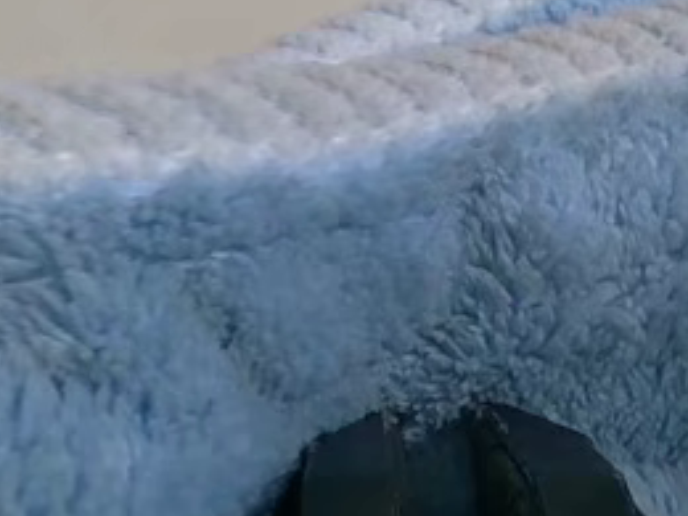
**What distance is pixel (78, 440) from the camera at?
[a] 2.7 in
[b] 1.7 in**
a

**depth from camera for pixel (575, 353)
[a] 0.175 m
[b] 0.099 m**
b

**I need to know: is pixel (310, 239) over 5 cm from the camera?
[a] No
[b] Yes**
b

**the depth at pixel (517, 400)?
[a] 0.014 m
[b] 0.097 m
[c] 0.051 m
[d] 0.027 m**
b

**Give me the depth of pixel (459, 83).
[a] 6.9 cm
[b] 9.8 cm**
b

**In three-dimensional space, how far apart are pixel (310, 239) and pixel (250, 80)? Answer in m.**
0.016 m

